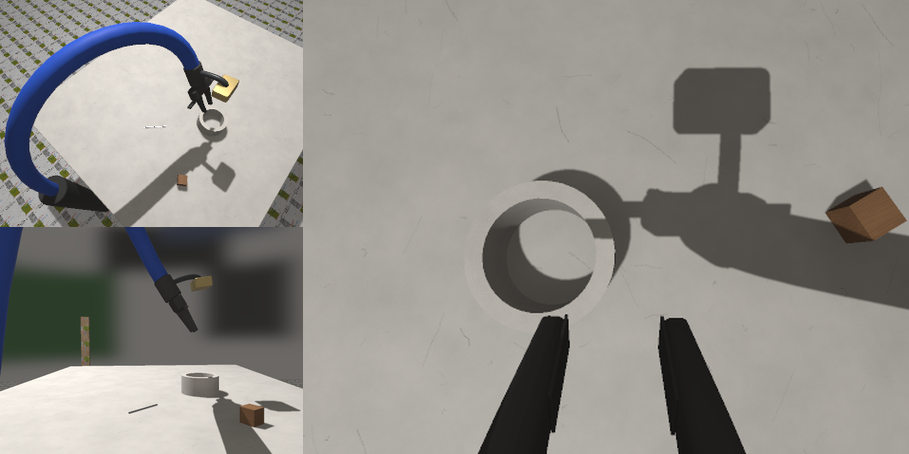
<question>What distance separates the point at 497,300 from the camera?</question>
<answer>~221 millimetres</answer>
<question>What distance separates the cube seen at 866,215 from the camera?</question>
<answer>~236 millimetres</answer>
<question>What distance separates the point at 749,143 from the camera?</question>
<answer>~275 millimetres</answer>
<question>What distance separates the point at 817,218 from the camera?</question>
<answer>~265 millimetres</answer>
<question>What distance separates the point at 643,305 from the camera?</question>
<answer>~264 millimetres</answer>
